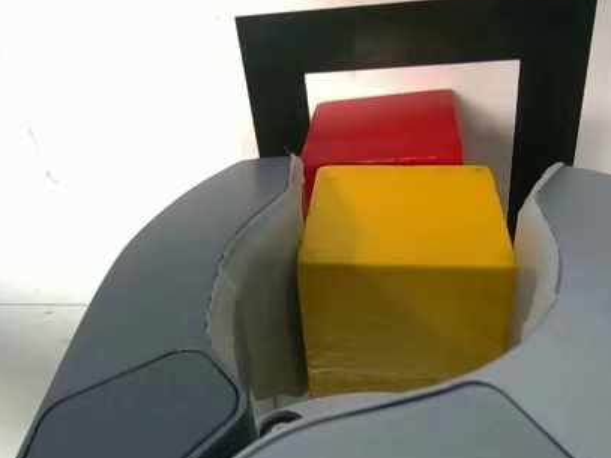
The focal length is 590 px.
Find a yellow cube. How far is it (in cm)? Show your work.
Position in the image: (406, 260)
Edges: (297, 283), (513, 267)
Apparent span = √((513 − 297)² + (283 − 267)²) = 217 px
Physical span ≈ 3.8 cm
Distance from the camera = focal length × physical span ÷ apparent span = 590 × 3.8 ÷ 217 = 10.3 cm
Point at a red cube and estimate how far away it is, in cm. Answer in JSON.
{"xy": [406, 129], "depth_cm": 15.1}
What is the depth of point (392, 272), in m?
0.10
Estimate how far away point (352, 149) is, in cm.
14.6
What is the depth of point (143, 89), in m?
0.18
